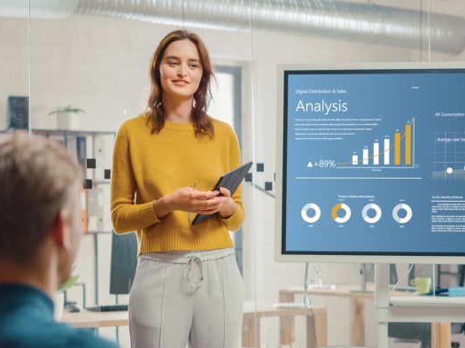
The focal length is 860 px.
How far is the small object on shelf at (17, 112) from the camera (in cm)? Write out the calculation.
Opposite edges: (17, 95), (17, 129)
Physical size ≈ 19.3 cm
Size in pixels = 129 − 95 = 34 px
Depth = focal length × physical size / size in pixels = 860 × 19.3 / 34 = 488.2 cm
